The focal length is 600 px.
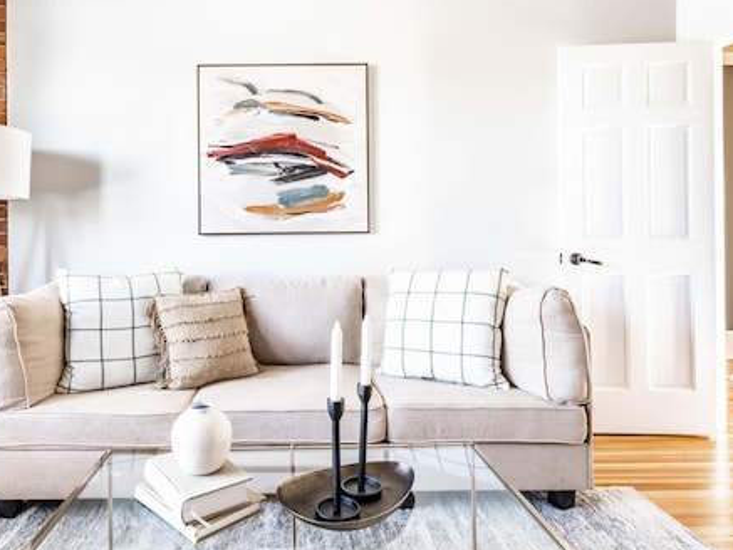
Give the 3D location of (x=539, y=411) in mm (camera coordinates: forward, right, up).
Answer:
(2234, 605, -483)

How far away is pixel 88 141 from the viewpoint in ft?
9.65

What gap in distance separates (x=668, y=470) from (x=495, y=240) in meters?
1.27

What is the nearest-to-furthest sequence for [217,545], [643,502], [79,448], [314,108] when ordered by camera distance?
1. [217,545]
2. [79,448]
3. [643,502]
4. [314,108]

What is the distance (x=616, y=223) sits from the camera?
10.3 ft

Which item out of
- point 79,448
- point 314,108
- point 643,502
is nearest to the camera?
point 79,448

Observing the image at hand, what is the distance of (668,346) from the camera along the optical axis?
3.19m

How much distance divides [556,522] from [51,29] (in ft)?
10.5

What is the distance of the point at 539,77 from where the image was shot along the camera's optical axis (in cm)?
319

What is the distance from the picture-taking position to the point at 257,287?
2.74 m

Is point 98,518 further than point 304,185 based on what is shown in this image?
No

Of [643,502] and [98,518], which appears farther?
[643,502]

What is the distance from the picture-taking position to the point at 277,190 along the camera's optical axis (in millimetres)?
3032

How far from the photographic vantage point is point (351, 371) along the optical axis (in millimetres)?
2644

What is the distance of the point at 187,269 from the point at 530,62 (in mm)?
2100

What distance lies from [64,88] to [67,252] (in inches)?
33.8

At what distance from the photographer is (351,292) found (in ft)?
9.21

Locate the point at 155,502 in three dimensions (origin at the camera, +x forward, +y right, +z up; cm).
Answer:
(142, -51, -55)

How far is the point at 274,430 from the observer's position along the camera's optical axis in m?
2.11

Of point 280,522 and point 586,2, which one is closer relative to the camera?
point 280,522

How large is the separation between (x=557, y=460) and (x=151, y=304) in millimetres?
1655

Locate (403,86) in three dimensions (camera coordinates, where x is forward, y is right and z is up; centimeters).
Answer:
(311, 19, 99)

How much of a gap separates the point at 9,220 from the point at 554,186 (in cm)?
286
